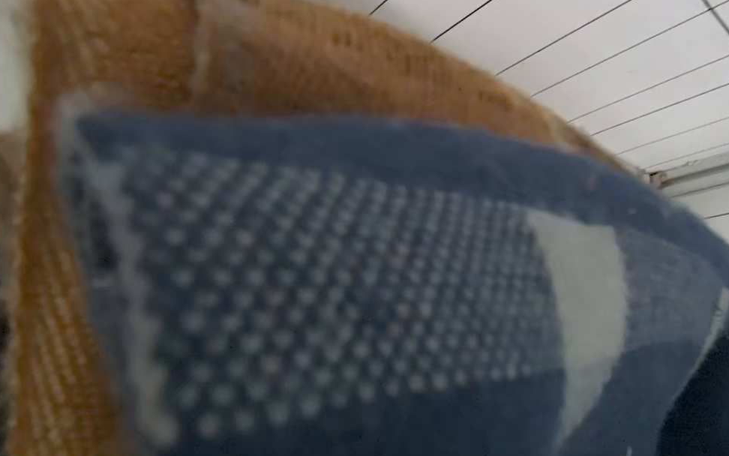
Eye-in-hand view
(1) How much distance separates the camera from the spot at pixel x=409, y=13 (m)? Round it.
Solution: ~0.34 meters
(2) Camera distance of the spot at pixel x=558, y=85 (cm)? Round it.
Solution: ~47 centimeters
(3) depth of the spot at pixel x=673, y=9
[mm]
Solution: ~383 millimeters
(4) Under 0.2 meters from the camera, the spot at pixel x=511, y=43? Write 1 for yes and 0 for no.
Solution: 0
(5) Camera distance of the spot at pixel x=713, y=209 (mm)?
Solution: ~637 millimeters
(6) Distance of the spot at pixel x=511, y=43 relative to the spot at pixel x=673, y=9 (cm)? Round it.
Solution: ~10 centimeters
